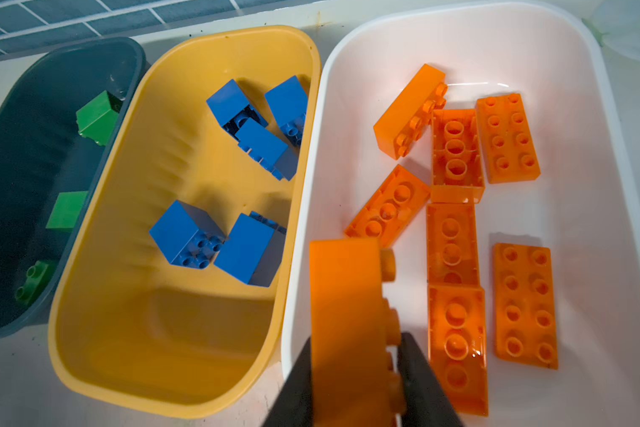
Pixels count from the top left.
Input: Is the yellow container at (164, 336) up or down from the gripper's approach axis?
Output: down
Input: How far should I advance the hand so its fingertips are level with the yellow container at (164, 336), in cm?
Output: 9
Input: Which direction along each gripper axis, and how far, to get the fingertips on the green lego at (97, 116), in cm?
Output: 26 left / 1 up / 23 forward
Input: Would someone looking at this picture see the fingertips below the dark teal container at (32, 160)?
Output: yes
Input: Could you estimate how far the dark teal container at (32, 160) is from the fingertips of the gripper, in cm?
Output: 40
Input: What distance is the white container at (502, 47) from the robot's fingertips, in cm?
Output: 21
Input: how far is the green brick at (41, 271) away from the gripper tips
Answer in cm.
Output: 31
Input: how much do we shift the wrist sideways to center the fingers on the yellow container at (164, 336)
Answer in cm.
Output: 15 left
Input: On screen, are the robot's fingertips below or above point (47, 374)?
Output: above
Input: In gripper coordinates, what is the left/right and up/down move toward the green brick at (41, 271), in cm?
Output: 27 left / 8 down
